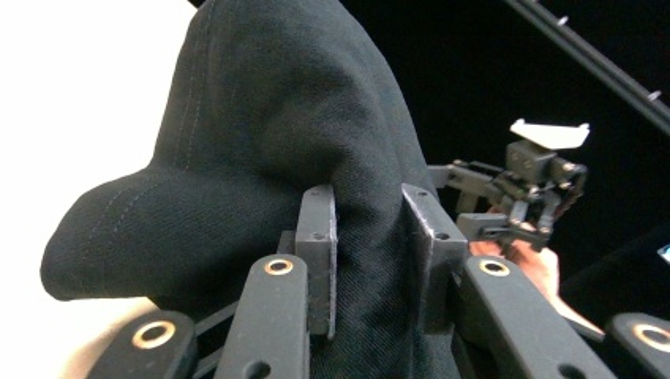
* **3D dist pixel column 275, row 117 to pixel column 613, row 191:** 48.5 in.
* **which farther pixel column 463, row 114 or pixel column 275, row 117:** Pixel column 463, row 114.
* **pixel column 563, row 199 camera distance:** 12.6 in.
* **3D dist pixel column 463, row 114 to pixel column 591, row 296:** 29.8 in.
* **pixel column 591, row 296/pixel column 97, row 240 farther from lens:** Pixel column 591, row 296.
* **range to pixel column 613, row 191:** 39.7 in.
